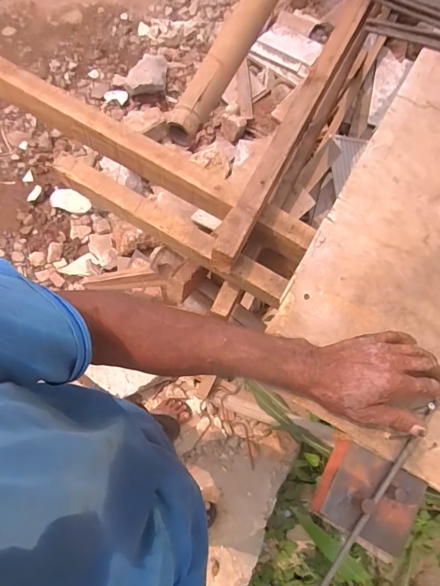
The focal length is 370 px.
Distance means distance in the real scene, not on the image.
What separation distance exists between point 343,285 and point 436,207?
187 mm

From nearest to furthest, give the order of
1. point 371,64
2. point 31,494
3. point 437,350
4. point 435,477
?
point 31,494 < point 435,477 < point 437,350 < point 371,64

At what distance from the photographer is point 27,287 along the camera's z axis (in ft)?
0.998

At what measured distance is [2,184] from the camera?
163.0 centimetres

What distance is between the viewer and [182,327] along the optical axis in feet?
1.207

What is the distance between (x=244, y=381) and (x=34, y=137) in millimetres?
1361

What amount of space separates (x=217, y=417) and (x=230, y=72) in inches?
41.29

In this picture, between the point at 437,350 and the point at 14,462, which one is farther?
the point at 437,350

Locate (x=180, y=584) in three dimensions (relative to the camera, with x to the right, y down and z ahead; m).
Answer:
(-0.043, 0.319, 0.366)

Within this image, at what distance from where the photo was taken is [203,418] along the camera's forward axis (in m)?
1.327

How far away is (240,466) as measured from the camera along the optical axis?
1.291m

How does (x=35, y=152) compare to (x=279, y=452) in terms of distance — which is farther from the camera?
(x=35, y=152)

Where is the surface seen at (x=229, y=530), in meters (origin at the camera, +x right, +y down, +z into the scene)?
(0.035, 0.852, 1.221)

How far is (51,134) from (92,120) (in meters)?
1.200

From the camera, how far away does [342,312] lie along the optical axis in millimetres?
464

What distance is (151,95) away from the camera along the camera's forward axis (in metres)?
1.774

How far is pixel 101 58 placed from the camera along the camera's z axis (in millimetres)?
1825

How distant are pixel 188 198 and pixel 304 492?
149.6 cm

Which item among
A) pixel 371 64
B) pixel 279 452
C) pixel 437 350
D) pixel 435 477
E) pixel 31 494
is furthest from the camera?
pixel 371 64

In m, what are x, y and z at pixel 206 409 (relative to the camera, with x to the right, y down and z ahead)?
(-0.049, 0.443, 1.338)

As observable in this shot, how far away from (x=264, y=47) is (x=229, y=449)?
5.927 ft

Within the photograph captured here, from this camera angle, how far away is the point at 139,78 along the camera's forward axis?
1722 mm

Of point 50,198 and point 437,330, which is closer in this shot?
point 437,330
